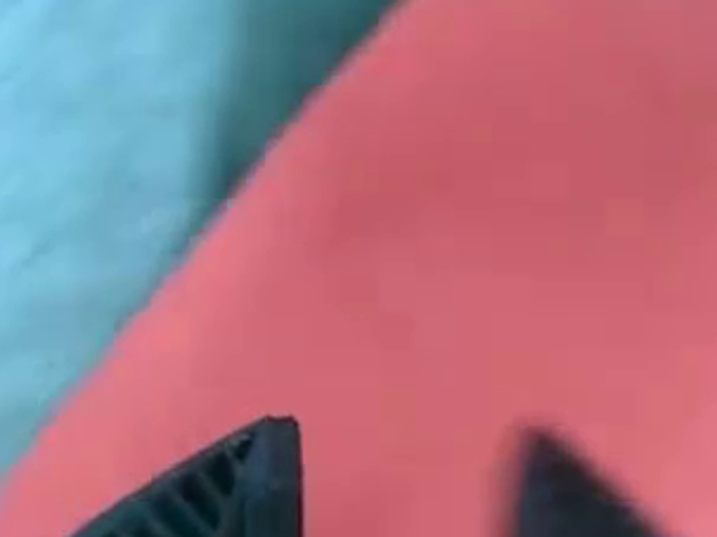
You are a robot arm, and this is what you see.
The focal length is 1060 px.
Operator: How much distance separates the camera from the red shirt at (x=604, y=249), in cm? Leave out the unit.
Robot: 19.0
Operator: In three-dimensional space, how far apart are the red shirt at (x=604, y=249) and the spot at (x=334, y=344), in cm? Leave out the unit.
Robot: 5.1
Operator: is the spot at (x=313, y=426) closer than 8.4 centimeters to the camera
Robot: no
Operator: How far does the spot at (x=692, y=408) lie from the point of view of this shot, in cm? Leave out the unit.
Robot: 19.2
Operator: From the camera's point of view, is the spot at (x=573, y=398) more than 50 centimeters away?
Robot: no
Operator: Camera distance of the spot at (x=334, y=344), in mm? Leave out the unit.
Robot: 187
